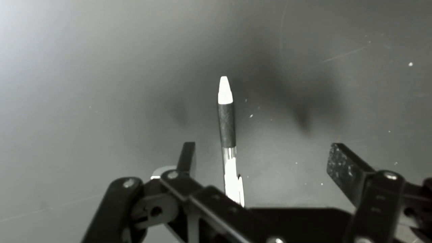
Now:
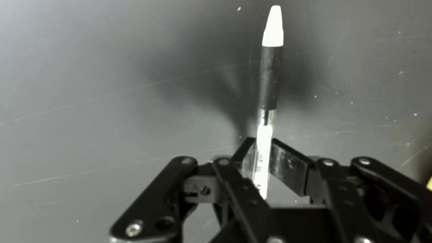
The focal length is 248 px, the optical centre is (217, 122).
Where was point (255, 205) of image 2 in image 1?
on the gripper
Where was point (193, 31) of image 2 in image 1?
[212, 133]
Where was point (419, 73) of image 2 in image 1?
[413, 163]
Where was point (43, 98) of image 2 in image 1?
[77, 189]
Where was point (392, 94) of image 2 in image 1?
hidden
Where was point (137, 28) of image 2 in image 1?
[165, 132]
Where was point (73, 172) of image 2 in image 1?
out of view
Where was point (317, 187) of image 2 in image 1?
on the gripper
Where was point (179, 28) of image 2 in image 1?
[200, 131]
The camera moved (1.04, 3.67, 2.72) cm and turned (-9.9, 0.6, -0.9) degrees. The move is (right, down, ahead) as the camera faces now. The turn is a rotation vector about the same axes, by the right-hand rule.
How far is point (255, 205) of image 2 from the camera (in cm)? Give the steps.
Match in image 1: it moves with the camera, so can't triangulate
Depth ≈ 8.8 cm
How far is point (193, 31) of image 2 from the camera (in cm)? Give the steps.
Match in image 1: (212, 133)
Lens distortion: small
With the camera's turn undone = (212, 133) rotated by (9.9, -0.6, 0.9) degrees = (210, 90)
Shift in y = 90 - 31 = 59 px
Pixels from centre = 90 - 122 = -32 px
Depth = (focal length × move down - pixels from centre × move ahead) / shift = (248 × 3.67 - (-32) × 2.72) / 59 = (910.16 - (-87.04)) / 59 = 997.2 / 59 = 16.9 cm
